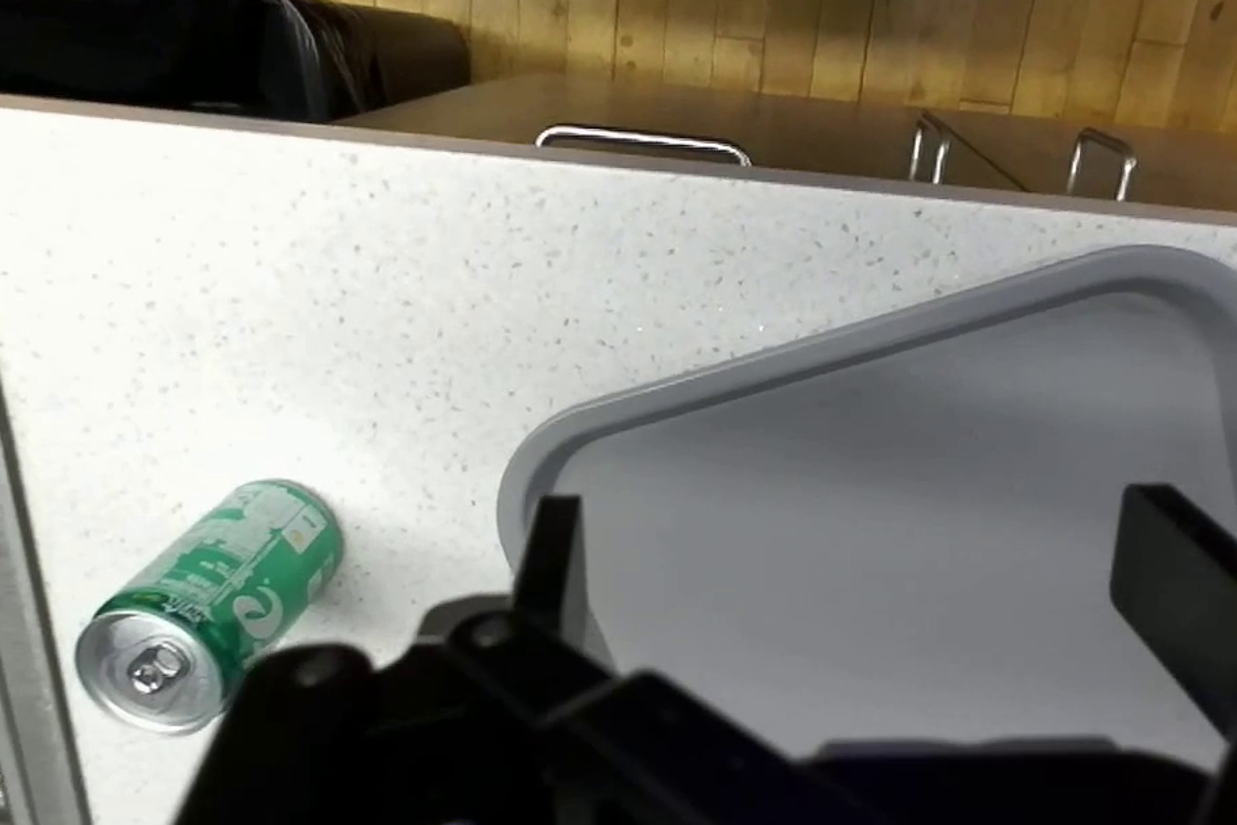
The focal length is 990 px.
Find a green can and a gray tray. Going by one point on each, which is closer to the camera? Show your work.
Green can: pixel (171, 641), depth ≈ 34.2 cm
Gray tray: pixel (851, 488), depth ≈ 40.2 cm
Depths: 34.2 < 40.2
Answer: green can
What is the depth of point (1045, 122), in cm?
115.8
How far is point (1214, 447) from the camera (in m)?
0.379
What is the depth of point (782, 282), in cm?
37.5
